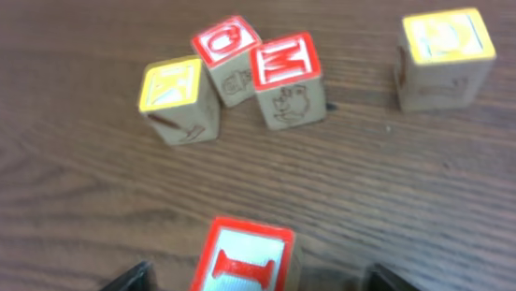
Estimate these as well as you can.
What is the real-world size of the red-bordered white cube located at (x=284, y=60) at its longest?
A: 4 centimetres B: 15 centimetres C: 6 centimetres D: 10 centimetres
A: 4 centimetres
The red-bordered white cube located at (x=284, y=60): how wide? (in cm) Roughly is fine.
3 centimetres
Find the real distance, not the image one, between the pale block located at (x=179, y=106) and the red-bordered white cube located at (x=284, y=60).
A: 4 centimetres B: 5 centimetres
B: 5 centimetres
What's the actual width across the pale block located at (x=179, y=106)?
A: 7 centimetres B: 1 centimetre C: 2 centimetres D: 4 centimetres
D: 4 centimetres
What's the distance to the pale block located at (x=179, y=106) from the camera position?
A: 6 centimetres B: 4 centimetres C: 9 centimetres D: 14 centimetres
D: 14 centimetres
